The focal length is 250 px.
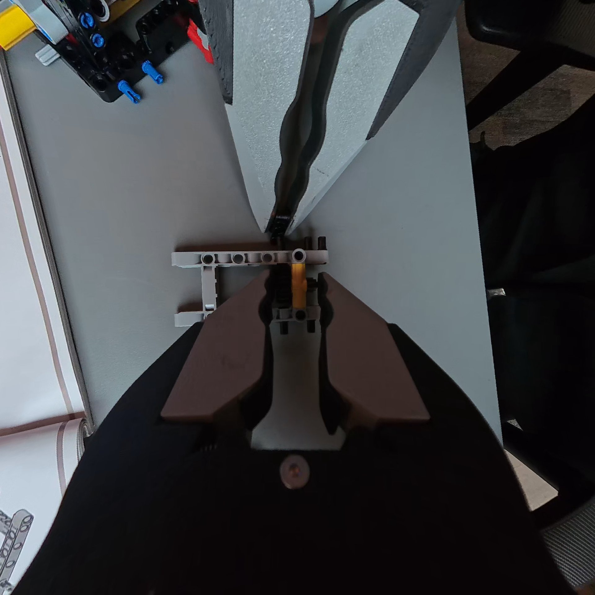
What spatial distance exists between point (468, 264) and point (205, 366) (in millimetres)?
211

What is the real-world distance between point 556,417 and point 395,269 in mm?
211

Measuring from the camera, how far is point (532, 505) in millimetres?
1172

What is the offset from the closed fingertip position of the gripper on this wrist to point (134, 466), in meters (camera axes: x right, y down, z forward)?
(-0.035, 0.051, -0.098)

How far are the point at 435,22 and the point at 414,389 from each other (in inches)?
5.03

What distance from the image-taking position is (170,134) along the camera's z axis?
0.137 metres

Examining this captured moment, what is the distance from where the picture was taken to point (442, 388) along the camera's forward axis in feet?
0.232

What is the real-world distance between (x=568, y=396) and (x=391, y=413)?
259 millimetres

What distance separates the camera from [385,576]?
3.8cm

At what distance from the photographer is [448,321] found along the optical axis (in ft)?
0.638

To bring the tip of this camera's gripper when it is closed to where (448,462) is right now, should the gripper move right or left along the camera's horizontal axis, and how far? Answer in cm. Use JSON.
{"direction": "right", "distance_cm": 3.3}

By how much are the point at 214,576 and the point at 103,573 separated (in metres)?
0.017

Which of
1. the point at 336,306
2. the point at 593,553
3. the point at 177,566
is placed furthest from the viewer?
the point at 593,553

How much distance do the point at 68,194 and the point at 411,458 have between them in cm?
17.9

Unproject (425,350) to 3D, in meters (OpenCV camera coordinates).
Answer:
(0.096, 0.040, 0.189)

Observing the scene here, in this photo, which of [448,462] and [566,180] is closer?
[448,462]

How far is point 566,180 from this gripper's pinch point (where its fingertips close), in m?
0.242

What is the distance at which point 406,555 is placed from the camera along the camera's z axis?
4.0cm

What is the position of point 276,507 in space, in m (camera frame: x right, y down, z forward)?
(-0.004, 0.038, 0.045)

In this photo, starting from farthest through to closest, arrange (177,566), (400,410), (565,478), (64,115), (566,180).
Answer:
(565,478)
(566,180)
(64,115)
(400,410)
(177,566)

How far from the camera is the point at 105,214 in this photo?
12.9cm

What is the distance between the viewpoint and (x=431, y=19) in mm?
89

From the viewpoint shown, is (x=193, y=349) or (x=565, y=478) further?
(x=565, y=478)

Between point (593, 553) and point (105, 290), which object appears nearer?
point (105, 290)

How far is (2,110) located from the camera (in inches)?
4.43

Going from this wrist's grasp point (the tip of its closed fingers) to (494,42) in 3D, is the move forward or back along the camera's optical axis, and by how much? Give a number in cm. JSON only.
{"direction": "forward", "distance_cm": 9.2}

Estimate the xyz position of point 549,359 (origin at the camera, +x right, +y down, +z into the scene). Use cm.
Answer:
(22.1, 5.4, 21.9)
